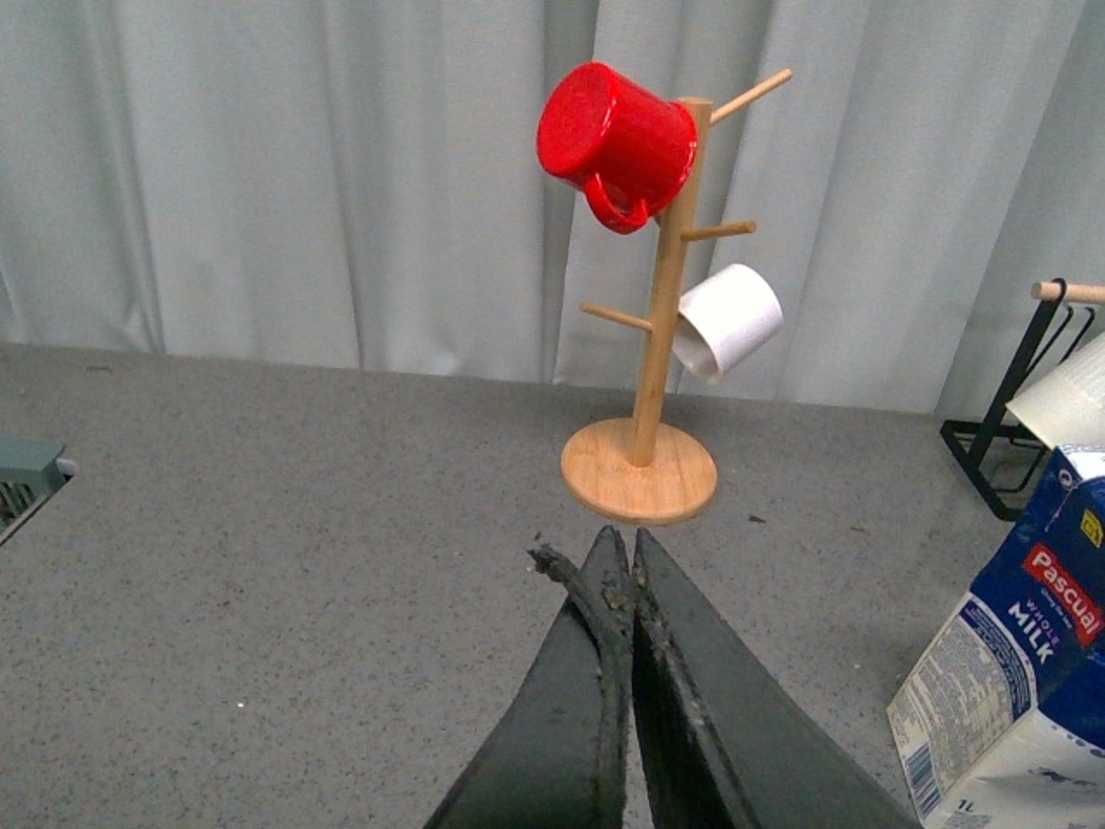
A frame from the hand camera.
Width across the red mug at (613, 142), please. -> 3.7 in
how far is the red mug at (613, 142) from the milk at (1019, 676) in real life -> 12.9 in
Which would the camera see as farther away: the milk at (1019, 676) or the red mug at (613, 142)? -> The red mug
